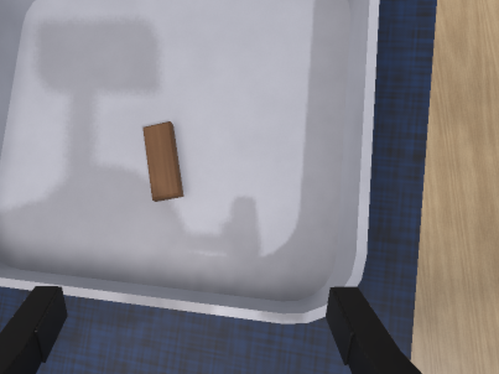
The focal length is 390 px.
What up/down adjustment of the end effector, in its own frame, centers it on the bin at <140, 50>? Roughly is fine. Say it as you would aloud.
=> Seven centimetres up
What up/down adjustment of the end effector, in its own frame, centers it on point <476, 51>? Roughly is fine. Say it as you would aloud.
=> Seven centimetres up
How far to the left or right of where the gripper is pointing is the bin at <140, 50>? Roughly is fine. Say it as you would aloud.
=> Four centimetres left
